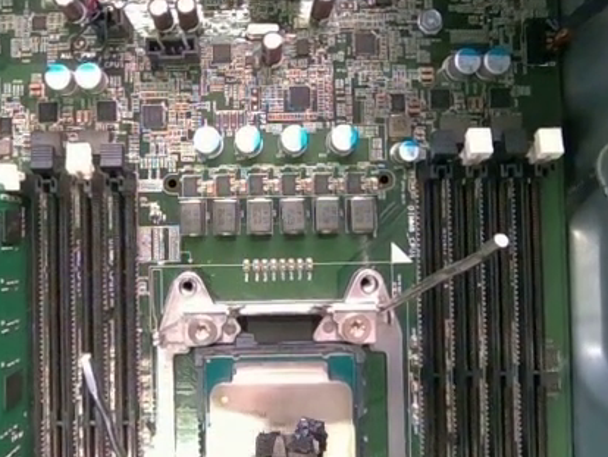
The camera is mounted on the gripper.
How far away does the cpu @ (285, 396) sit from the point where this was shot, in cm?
17.5 centimetres

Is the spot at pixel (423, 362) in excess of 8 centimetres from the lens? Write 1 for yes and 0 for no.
1

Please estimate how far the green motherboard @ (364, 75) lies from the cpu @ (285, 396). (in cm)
10.2 centimetres

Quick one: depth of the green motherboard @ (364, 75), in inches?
7.3 inches

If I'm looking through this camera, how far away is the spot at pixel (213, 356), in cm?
17.5 centimetres

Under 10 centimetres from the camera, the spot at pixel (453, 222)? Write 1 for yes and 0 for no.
0

